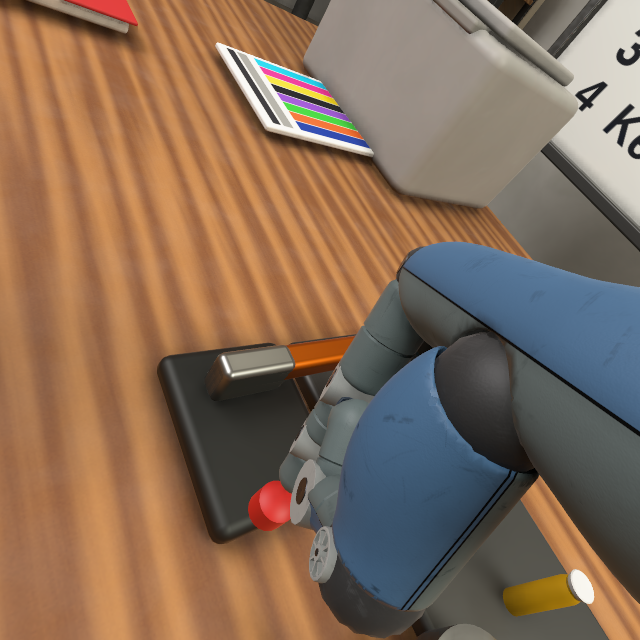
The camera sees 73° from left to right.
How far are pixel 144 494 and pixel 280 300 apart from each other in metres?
0.301

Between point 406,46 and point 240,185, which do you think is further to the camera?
point 406,46

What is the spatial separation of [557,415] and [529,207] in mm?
3627

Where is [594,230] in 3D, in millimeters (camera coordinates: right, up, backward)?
(1864, 608, -2949)

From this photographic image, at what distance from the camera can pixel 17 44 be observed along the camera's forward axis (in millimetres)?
639

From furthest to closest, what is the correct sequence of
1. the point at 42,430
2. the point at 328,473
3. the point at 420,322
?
the point at 42,430 > the point at 328,473 > the point at 420,322

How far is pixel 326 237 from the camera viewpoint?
29.41 inches

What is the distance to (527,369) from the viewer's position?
0.320 feet

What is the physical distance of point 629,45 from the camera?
1.804 metres

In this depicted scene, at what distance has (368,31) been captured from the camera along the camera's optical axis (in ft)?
3.315

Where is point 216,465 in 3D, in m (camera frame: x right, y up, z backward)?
(-0.090, -0.126, -0.376)

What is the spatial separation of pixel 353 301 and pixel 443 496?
56.8cm

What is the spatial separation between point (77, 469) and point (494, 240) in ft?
3.617

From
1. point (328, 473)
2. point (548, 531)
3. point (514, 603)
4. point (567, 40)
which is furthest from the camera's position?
point (567, 40)

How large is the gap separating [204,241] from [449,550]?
532 mm

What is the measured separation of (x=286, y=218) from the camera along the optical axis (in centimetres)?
72.0

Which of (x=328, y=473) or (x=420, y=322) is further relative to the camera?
(x=328, y=473)

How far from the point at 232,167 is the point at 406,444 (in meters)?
0.701

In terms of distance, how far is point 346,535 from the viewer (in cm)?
13.2

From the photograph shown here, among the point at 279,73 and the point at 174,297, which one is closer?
the point at 174,297

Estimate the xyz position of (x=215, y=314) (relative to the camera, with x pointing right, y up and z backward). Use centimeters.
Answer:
(-12.5, 0.7, -51.8)

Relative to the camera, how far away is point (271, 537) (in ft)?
1.288

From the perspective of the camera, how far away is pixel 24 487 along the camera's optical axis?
323 millimetres
